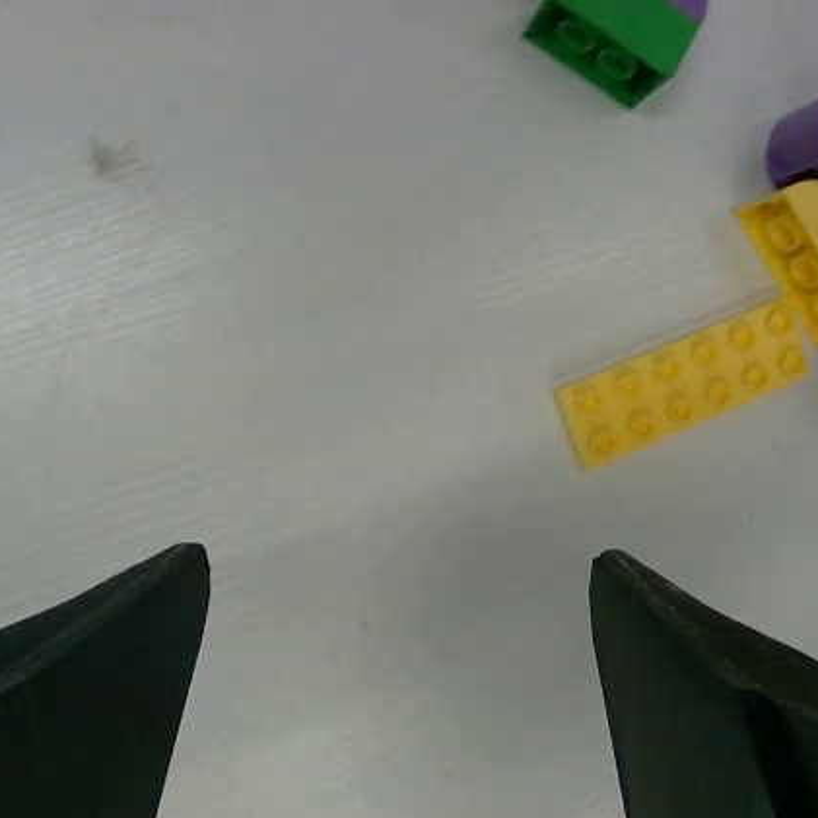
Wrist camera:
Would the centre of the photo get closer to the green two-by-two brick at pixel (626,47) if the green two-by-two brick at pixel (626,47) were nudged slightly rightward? no
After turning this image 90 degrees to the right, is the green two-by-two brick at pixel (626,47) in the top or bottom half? bottom
